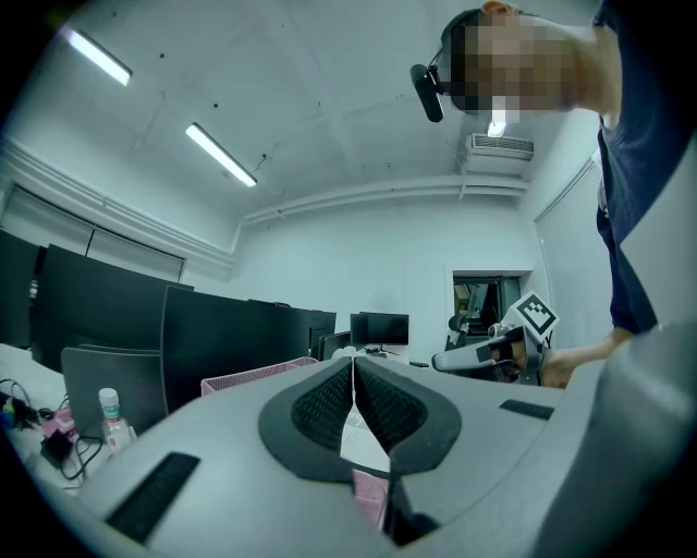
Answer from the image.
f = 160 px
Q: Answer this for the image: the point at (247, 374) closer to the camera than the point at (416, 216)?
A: Yep
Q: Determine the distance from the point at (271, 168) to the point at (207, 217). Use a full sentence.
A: distance from the point at (271, 168) to the point at (207, 217) is roughly 1.44 m
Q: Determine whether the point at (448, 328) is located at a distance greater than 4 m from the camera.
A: Nope
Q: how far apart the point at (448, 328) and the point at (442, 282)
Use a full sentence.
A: From the point at (448, 328) to the point at (442, 282) it is 0.55 m.
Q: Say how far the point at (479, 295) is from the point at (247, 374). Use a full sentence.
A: The vector from the point at (479, 295) to the point at (247, 374) has a length of 2.74 m.
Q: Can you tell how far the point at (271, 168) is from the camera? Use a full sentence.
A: The range from the camera to the point at (271, 168) is 2.23 m.
